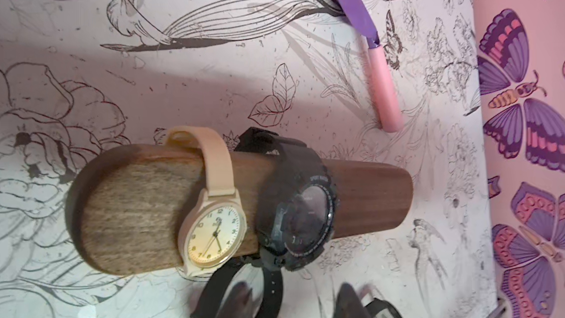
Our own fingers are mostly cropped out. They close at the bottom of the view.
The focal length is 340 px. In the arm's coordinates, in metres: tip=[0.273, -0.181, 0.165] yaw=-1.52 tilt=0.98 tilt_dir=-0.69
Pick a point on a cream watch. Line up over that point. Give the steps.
Cream watch: pixel (214, 234)
Going straight down, the gripper lands at: (182, 262)
Offset right in the picture ≈ 0.013 m
Offset up in the picture ≈ 0.009 m
Picture right, in the arm's axes = (cos(yaw), sin(yaw)) = (cos(-1.52), sin(-1.52)) = (0.051, -0.999)
Picture up, in the arm's axes = (-sin(yaw), cos(yaw)) = (0.999, 0.051)
Move = offset right × picture right + offset up × picture up = 0.013 × (0.051, -0.999) + 0.009 × (0.999, 0.051) = (0.010, -0.013) m
New position = tip + move = (0.273, -0.181) + (0.010, -0.013) = (0.283, -0.194) m
Length of the move = √(0.010² + (-0.013)²) = 0.016 m
Lined up already (within 0.02 m)? 0.016 < 0.02, so yes
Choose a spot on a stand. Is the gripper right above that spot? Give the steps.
Stand: pixel (134, 213)
Going straight down, the gripper lands at: (182, 262)
Offset right in the picture ≈ -0.021 m
Offset up in the picture ≈ 0.020 m
Picture right, in the arm's axes = (cos(yaw), sin(yaw)) = (cos(-1.52), sin(-1.52)) = (0.051, -0.999)
Picture up, in the arm's axes = (-sin(yaw), cos(yaw)) = (0.999, 0.051)
Move = offset right × picture right + offset up × picture up = -0.021 × (0.051, -0.999) + 0.020 × (0.999, 0.051) = (0.019, 0.022) m
New position = tip + move = (0.273, -0.181) + (0.019, 0.022) = (0.292, -0.159) m
Length of the move = √(0.019² + 0.022²) = 0.029 m
Lined up (within 0.02 m)? 0.029 ≥ 0.02, so no
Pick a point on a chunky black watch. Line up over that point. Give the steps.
Chunky black watch: pixel (299, 223)
Going straight down, the gripper lands at: (182, 262)
Offset right in the picture ≈ 0.060 m
Offset up in the picture ≈ 0.011 m
Picture right, in the arm's axes = (cos(yaw), sin(yaw)) = (cos(-1.52), sin(-1.52)) = (0.051, -0.999)
Picture up, in the arm's axes = (-sin(yaw), cos(yaw)) = (0.999, 0.051)
Move = offset right × picture right + offset up × picture up = 0.060 × (0.051, -0.999) + 0.011 × (0.999, 0.051) = (0.014, -0.059) m
New position = tip + move = (0.273, -0.181) + (0.014, -0.059) = (0.287, -0.240) m
Length of the move = √(0.014² + (-0.059)²) = 0.061 m
Lined up already (within 0.02 m)? 0.061 ≥ 0.02, so no
